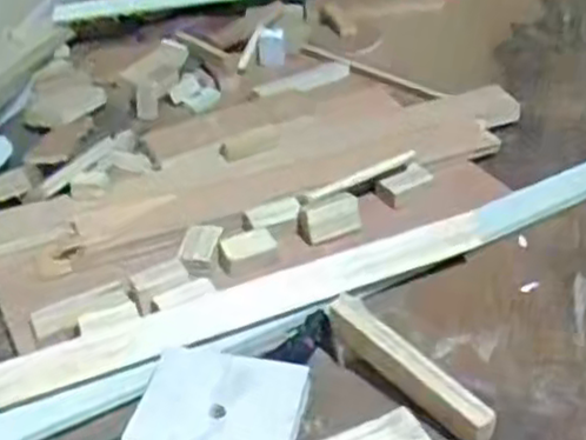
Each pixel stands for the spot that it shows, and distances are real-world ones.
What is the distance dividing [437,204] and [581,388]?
20.9cm

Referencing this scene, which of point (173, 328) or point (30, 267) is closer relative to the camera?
point (173, 328)

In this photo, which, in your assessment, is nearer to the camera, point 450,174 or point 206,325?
point 206,325

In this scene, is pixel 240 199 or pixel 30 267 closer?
pixel 30 267

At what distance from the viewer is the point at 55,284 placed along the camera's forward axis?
26.13 inches

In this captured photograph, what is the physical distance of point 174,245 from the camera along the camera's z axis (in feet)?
2.280

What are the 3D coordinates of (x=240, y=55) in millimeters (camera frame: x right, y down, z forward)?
(-60, -187, 960)

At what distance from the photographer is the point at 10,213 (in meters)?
0.727

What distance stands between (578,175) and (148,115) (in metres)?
0.435

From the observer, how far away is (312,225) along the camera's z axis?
0.681 m

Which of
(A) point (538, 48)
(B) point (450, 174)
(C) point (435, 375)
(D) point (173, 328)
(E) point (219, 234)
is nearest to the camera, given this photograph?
(C) point (435, 375)

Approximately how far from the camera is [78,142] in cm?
84.8

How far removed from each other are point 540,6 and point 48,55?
0.629 m

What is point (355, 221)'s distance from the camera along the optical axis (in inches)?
26.94

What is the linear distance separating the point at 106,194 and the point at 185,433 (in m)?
0.276

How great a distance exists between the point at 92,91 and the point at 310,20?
28.5 centimetres

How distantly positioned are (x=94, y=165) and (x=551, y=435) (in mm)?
436

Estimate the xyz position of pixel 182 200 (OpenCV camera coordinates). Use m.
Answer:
(-0.097, -0.017, 0.740)

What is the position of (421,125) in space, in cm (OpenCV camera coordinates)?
(11.9, -8.8, 79.2)

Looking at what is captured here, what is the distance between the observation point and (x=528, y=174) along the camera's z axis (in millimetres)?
775

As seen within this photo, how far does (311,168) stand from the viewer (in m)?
0.772

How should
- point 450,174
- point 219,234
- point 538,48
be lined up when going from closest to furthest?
point 219,234
point 450,174
point 538,48

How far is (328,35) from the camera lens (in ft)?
3.346
